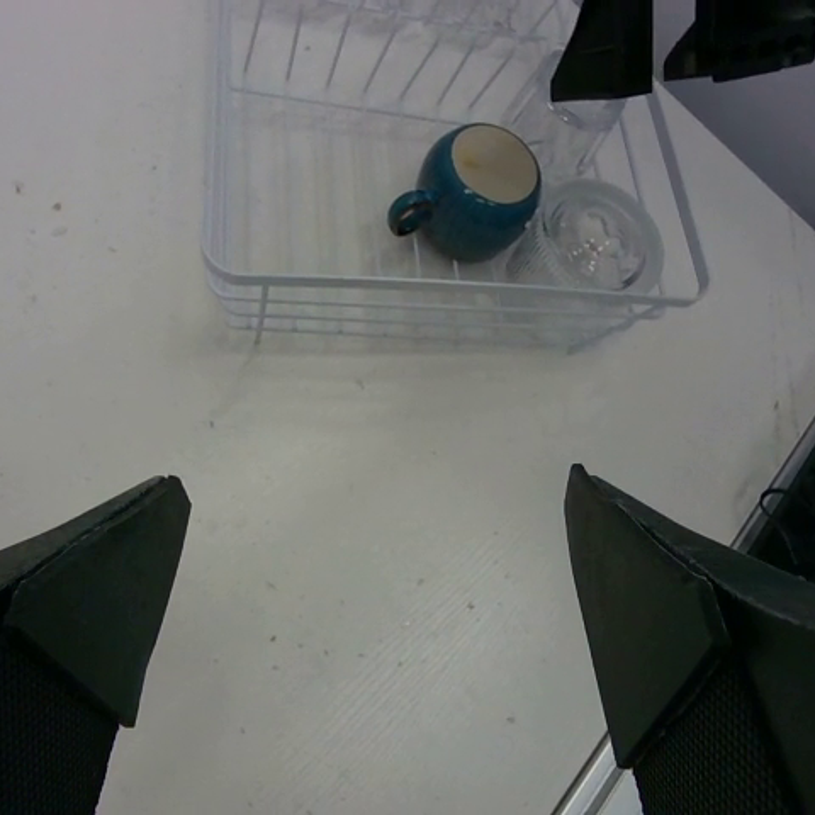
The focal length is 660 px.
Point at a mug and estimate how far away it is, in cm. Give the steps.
Location: (474, 199)
Edge pixels: (436, 247), (515, 136)
Apparent span = √((515 − 436)² + (247 − 136)²) = 136 px
Physical span ≈ 9.0 cm
Distance from the camera = focal length × physical span ÷ apparent span = 660 × 9.0 ÷ 136 = 43.7 cm
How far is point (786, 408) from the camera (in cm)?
54.8
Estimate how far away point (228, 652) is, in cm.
37.0
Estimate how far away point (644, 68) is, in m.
0.324
